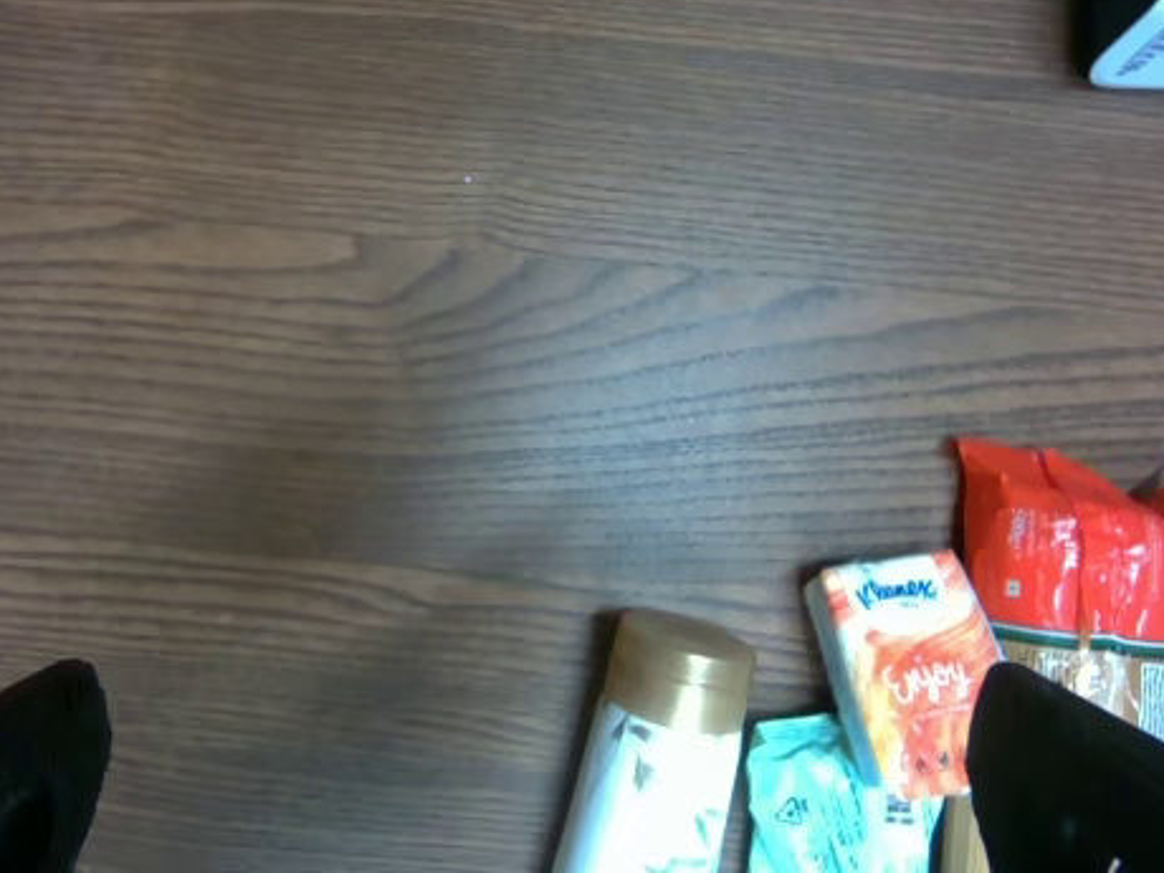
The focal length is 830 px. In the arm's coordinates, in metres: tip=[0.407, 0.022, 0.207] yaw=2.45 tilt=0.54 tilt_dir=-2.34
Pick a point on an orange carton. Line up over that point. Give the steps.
Orange carton: at (904, 631)
Spot straight below the gripper: (495, 557)
Gap right in the picture ≈ 0.140 m
Gap up in the picture ≈ -0.022 m
Picture right, in the arm's axes = (cos(yaw), sin(yaw)) = (cos(2.45), sin(2.45)) = (-0.770, 0.638)
Picture up, in the arm's axes = (-sin(yaw), cos(yaw)) = (-0.638, -0.770)
Move = gap right × picture right + gap up × picture up = 0.140 × (-0.770, 0.638) + (-0.022) × (-0.638, -0.770) = (-0.094, 0.106) m
Goal = tip + move = (0.407, 0.022) + (-0.094, 0.106) = (0.313, 0.128) m
Length of the move = √((-0.094)² + 0.106²) = 0.142 m
Already lined up (within 0.02 m)? 0.142 ≥ 0.02, so no
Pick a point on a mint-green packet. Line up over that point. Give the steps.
Mint-green packet: at (836, 826)
Spot straight below the gripper: (495, 557)
Gap right in the picture ≈ 0.117 m
Gap up in the picture ≈ -0.088 m
Picture right, in the arm's axes = (cos(yaw), sin(yaw)) = (cos(2.45), sin(2.45)) = (-0.770, 0.638)
Picture up, in the arm's axes = (-sin(yaw), cos(yaw)) = (-0.638, -0.770)
Move = gap right × picture right + gap up × picture up = 0.117 × (-0.770, 0.638) + (-0.088) × (-0.638, -0.770) = (-0.034, 0.142) m
Goal = tip + move = (0.407, 0.022) + (-0.034, 0.142) = (0.373, 0.164) m
Length of the move = √((-0.034)² + 0.142²) = 0.146 m
Already lined up (within 0.02 m)? 0.146 ≥ 0.02, so no
